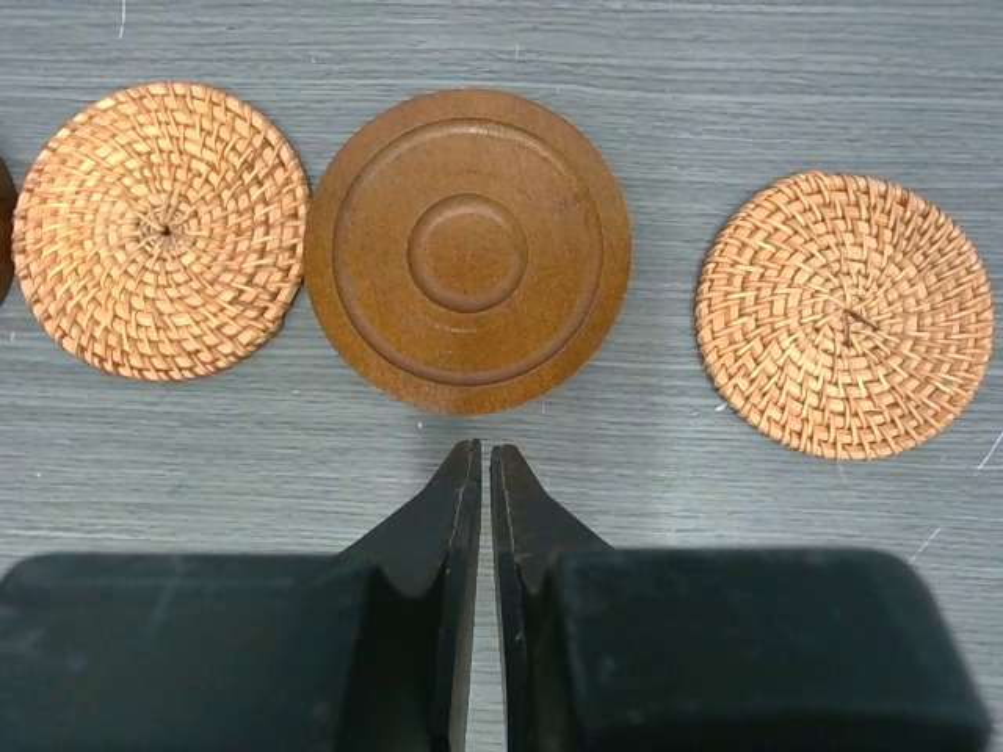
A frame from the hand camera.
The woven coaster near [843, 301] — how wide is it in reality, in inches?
Looks like 3.9 inches.
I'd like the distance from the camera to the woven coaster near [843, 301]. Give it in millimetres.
205 millimetres or so.
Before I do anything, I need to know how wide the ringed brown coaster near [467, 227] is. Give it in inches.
Approximately 4.3 inches.
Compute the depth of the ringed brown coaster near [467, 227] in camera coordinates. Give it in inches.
I'd say 8.2 inches.
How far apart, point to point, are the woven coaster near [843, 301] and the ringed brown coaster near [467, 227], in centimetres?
It comes to 12.9 centimetres.
